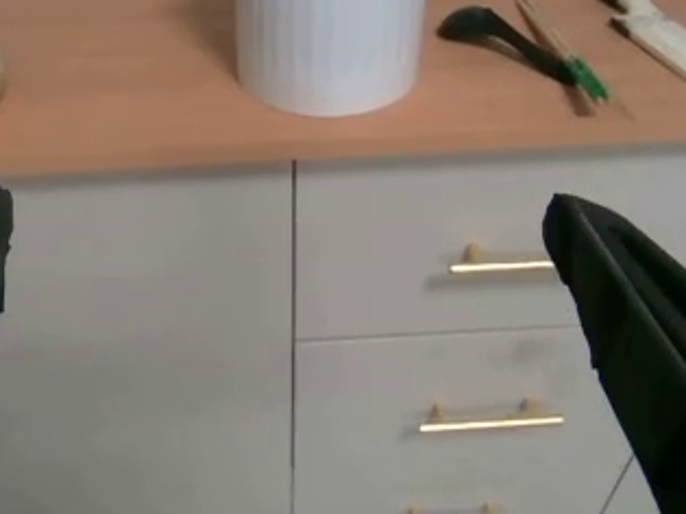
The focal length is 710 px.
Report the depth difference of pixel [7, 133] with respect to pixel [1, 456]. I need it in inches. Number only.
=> -10
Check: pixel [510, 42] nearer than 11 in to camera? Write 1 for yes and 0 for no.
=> 0
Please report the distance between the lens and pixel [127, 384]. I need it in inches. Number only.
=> 26
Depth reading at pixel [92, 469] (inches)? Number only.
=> 30
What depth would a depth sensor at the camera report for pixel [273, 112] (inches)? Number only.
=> 20
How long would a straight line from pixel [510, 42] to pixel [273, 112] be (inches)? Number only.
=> 8
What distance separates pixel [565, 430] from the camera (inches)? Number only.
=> 32
